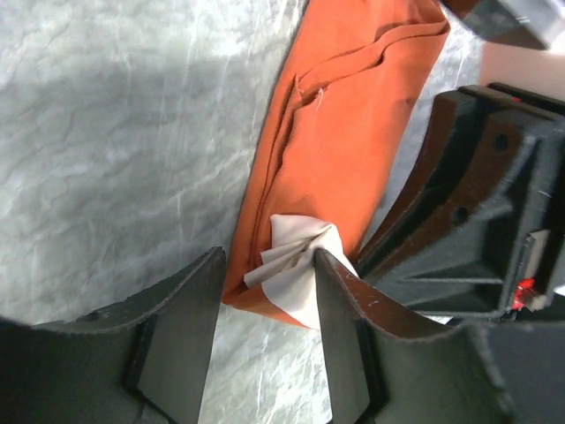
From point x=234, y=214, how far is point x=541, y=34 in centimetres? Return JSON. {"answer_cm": 13.7}
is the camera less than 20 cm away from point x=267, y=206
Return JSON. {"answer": true}
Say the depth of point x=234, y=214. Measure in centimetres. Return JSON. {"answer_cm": 15.3}
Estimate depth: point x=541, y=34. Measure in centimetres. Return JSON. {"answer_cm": 12.7}
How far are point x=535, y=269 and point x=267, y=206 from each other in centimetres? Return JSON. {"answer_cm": 12.9}
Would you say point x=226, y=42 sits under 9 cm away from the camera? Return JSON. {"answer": false}
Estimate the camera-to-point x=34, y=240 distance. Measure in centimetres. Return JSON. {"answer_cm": 10.9}
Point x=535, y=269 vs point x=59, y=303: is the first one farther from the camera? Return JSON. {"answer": true}
